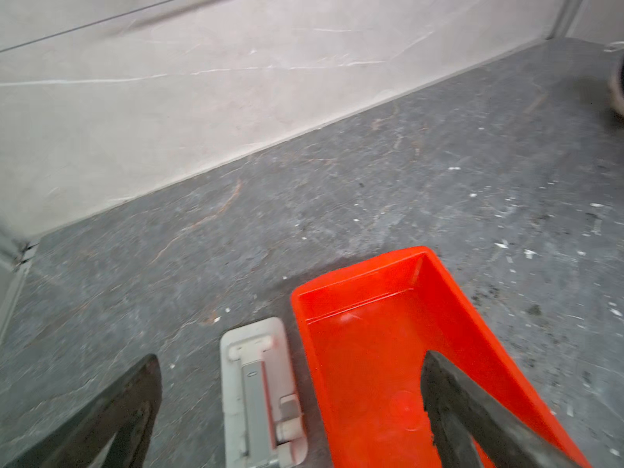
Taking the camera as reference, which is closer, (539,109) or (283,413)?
(283,413)

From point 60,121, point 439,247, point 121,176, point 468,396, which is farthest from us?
point 121,176

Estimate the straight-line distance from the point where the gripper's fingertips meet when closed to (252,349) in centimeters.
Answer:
16.2

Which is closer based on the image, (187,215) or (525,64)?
(187,215)

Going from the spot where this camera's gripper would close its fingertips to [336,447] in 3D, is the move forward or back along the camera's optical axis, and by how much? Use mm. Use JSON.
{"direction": "forward", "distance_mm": 78}

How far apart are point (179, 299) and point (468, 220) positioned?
0.361 m

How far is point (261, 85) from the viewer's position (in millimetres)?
438

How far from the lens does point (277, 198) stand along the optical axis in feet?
1.306

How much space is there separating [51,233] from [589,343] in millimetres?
711

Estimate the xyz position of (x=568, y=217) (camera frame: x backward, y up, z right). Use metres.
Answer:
(-0.320, 0.018, 0.286)

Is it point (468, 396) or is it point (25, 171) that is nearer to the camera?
point (468, 396)

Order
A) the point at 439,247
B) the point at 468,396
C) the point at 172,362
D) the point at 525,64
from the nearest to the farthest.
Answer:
the point at 468,396, the point at 172,362, the point at 439,247, the point at 525,64

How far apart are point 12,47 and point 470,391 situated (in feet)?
1.759

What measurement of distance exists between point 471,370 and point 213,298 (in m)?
0.260

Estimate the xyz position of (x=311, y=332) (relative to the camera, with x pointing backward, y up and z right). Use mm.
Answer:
(-265, -91, -2)

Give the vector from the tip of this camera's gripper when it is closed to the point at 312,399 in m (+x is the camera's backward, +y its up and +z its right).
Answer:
(-0.139, -0.088, 0.008)

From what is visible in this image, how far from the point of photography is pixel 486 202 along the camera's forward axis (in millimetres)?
347

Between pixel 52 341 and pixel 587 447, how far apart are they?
511mm

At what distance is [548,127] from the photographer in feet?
1.377

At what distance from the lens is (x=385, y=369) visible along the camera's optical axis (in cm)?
24.1

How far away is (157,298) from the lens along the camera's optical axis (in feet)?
1.028

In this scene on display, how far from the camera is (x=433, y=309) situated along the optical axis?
260mm

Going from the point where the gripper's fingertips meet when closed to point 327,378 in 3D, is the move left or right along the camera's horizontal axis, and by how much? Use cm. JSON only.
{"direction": "right", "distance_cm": 2.1}

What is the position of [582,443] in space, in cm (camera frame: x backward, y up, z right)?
(-20.7, -13.8, 18.9)

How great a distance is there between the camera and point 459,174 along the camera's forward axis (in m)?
0.383

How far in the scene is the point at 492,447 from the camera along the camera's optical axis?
63 millimetres

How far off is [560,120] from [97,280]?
0.717m
